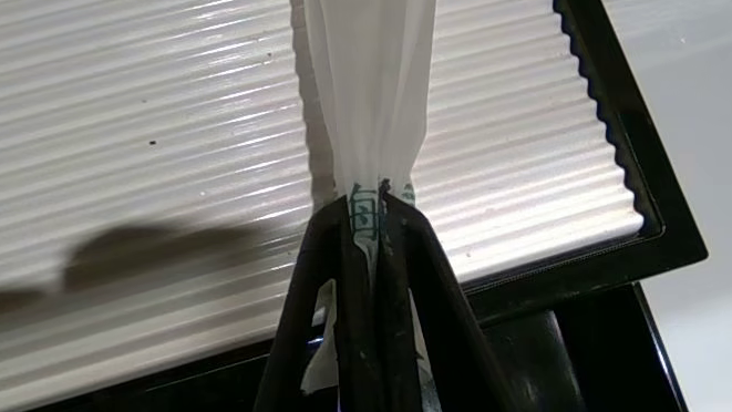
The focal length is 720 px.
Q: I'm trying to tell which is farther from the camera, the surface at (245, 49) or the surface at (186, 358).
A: The surface at (245, 49)
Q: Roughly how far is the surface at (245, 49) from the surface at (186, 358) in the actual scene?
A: 7.8 cm
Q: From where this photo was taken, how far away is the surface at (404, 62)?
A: 15.7 cm
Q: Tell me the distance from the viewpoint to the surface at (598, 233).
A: 17.2 cm
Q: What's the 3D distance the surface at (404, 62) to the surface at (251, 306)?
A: 6.2 cm
